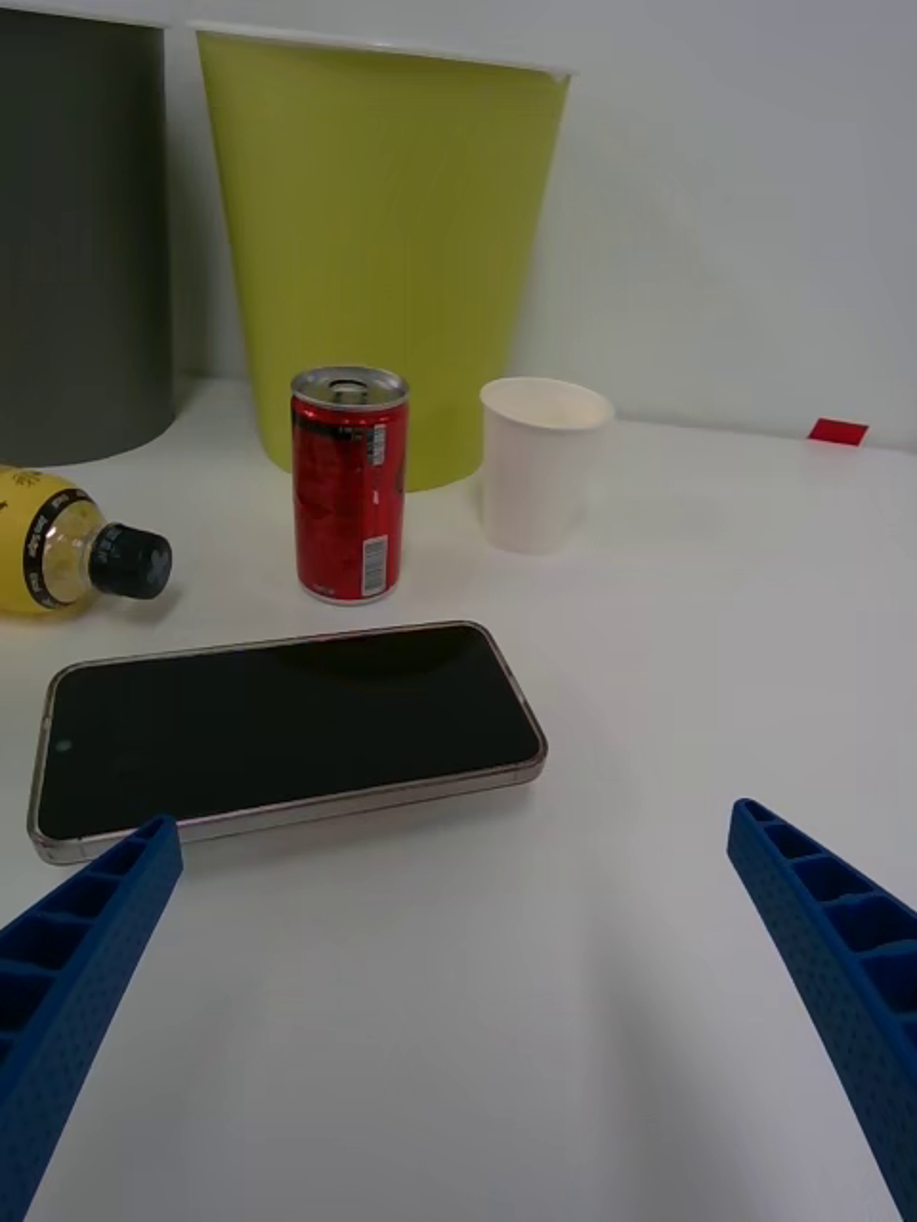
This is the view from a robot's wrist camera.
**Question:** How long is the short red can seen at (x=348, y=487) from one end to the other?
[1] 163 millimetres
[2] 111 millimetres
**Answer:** [2] 111 millimetres

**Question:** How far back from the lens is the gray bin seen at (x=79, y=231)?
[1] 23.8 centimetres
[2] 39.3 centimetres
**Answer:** [2] 39.3 centimetres

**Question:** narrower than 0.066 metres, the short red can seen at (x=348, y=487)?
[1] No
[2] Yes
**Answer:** [2] Yes

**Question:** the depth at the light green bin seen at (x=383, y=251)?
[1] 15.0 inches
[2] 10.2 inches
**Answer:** [1] 15.0 inches

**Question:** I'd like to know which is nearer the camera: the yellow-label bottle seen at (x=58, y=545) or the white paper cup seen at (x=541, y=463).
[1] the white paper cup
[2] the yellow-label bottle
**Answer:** [2] the yellow-label bottle

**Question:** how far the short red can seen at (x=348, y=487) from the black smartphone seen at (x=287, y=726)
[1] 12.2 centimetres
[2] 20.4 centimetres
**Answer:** [1] 12.2 centimetres

